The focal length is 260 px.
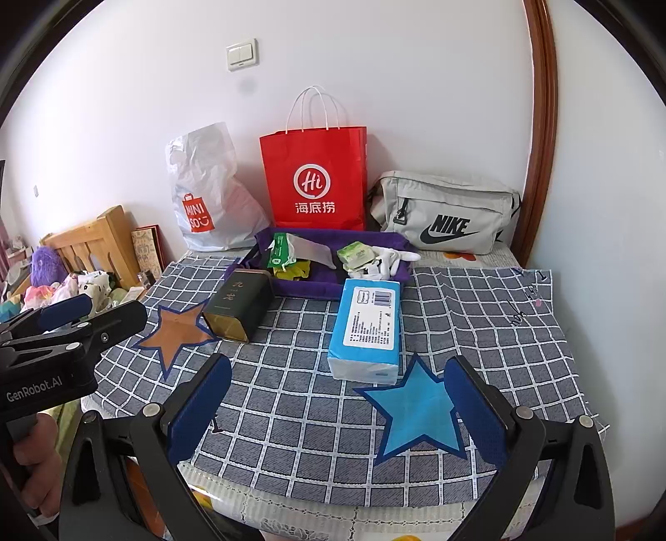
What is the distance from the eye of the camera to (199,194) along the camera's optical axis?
501 millimetres

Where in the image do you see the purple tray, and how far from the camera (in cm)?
(333, 287), 44.8 cm

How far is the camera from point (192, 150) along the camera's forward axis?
1.432 ft

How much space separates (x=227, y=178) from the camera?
0.510 m

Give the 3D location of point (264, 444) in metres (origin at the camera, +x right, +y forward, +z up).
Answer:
(-0.092, 0.266, -0.202)

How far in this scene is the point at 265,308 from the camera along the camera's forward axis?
44.6 centimetres

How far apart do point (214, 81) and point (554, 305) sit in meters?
1.125

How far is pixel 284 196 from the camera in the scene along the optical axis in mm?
586

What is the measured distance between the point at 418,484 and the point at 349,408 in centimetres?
13.5

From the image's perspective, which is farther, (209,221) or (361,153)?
(209,221)

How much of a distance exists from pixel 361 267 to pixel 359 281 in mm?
87

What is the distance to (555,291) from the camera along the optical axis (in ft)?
1.655

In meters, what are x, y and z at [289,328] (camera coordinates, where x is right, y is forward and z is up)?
(-0.084, 0.425, -0.076)

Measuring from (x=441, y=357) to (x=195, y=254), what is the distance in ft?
2.096

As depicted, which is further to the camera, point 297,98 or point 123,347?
point 297,98

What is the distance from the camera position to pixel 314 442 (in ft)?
0.884

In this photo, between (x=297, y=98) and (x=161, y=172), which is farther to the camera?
(x=161, y=172)

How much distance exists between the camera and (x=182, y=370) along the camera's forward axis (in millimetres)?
345
